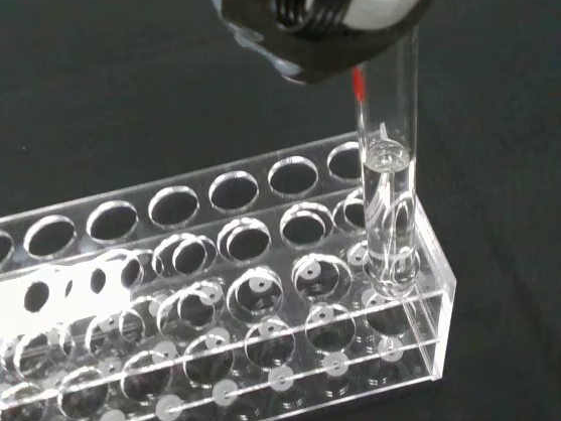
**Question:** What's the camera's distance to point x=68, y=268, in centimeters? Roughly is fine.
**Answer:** About 24 centimeters from the camera.

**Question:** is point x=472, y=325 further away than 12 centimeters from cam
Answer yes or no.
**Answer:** yes

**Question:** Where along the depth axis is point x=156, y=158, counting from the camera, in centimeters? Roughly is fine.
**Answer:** Close to 36 centimeters.

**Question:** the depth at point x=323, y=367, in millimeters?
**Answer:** Close to 231 millimeters.

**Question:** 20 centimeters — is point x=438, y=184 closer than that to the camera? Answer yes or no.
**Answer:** no

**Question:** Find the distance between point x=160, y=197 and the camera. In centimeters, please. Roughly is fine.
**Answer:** 25 centimeters from the camera.

